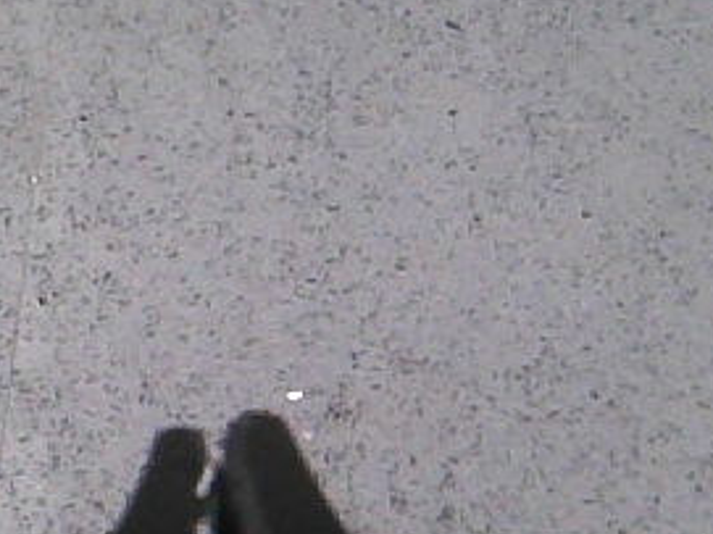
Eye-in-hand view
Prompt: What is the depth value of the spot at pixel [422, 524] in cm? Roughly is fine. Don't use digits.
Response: Thirty-two centimetres.

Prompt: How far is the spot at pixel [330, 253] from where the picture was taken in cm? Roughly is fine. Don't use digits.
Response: Thirty-five centimetres.

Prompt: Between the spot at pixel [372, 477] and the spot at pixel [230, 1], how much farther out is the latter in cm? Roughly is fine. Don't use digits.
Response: Seven centimetres.

